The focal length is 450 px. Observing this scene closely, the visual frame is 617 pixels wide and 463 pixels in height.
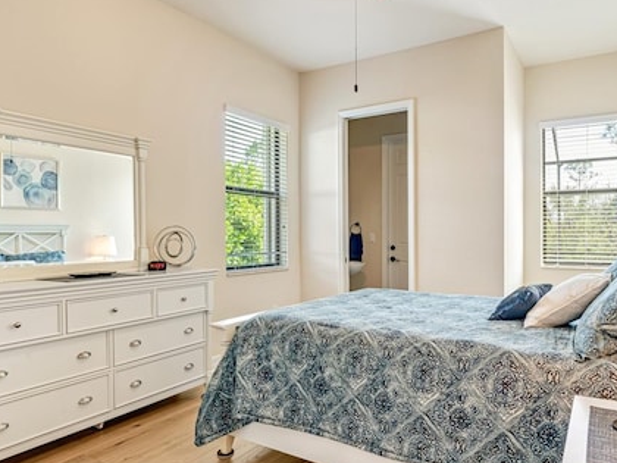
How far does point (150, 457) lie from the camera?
8.03ft

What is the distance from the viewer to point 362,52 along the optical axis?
4.29 metres

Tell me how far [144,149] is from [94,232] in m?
0.69

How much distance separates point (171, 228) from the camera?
353 cm

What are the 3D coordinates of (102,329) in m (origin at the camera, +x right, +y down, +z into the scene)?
(-1.18, 0.57, 2.71)

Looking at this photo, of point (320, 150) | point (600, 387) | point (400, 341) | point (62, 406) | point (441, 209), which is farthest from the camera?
point (320, 150)

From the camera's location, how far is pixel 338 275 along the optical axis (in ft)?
15.3

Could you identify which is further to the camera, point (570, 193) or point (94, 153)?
point (570, 193)

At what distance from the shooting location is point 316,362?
6.70 ft

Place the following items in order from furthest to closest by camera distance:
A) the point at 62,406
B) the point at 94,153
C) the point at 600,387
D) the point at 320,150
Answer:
1. the point at 320,150
2. the point at 94,153
3. the point at 62,406
4. the point at 600,387

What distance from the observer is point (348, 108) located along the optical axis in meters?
4.57

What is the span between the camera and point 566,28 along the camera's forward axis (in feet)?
12.1

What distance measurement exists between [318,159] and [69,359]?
300 cm

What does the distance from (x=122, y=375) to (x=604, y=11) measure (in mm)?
4389

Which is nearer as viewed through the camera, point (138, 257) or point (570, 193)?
point (138, 257)

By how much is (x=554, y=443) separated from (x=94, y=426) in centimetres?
258

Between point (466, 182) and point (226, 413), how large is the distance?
2.75 m

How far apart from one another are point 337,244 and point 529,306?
2.73 m

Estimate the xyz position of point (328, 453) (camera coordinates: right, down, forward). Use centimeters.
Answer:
(10, 100, 202)

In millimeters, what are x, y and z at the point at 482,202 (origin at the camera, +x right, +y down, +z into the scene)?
(1526, -255, 3768)

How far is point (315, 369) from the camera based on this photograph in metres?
2.04

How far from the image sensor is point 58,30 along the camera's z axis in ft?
9.65

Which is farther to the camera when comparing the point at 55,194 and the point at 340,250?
the point at 340,250
